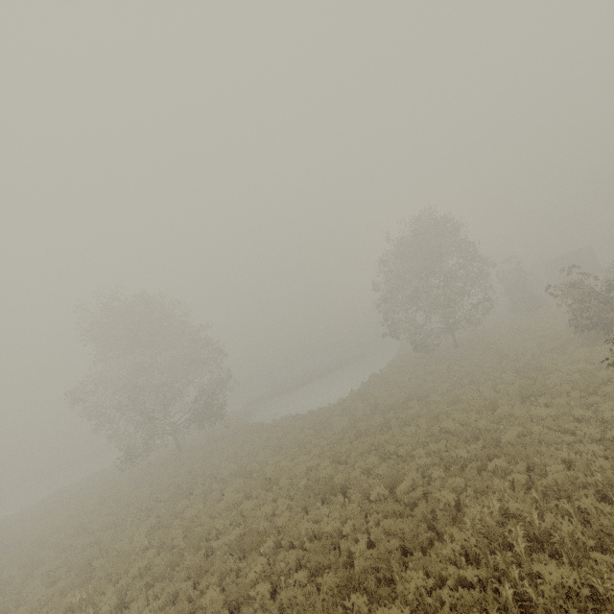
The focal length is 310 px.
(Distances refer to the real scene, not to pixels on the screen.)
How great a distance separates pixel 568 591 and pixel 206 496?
56.0ft

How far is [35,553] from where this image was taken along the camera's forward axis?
1758 centimetres

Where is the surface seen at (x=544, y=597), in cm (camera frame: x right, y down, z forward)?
(405, 495, 524)

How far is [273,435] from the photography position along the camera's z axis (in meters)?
24.0

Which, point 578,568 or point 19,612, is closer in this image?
point 578,568

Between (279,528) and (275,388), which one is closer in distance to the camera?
(279,528)

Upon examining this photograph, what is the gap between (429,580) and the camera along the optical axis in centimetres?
641

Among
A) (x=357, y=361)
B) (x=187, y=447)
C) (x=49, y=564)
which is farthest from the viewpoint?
(x=357, y=361)

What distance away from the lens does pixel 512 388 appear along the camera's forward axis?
15.5 meters

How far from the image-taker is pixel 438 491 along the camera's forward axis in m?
9.32

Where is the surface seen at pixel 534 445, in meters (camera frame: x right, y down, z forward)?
(7.43, 4.52, 10.02)

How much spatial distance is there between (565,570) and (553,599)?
52cm

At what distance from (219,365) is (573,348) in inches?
1206

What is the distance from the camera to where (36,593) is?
12766 millimetres

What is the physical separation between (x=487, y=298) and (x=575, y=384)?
17.0 metres

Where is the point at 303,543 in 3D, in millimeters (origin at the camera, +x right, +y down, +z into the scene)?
(-108, 7589, 9852)

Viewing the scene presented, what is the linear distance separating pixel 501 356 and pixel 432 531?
1743 centimetres

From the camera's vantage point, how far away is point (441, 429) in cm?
1434

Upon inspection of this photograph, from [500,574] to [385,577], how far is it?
2658 millimetres

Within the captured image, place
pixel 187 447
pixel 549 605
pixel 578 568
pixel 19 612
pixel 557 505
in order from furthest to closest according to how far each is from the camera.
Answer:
pixel 187 447 → pixel 19 612 → pixel 557 505 → pixel 578 568 → pixel 549 605

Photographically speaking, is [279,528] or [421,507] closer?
[421,507]

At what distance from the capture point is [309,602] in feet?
23.3
